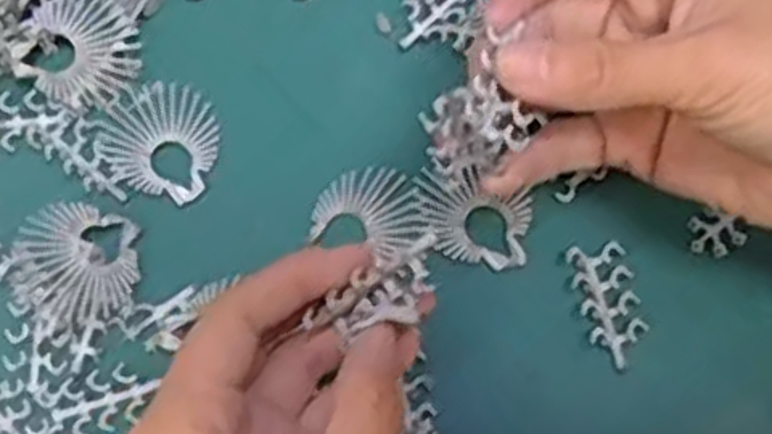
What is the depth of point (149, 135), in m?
0.370
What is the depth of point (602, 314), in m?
0.353
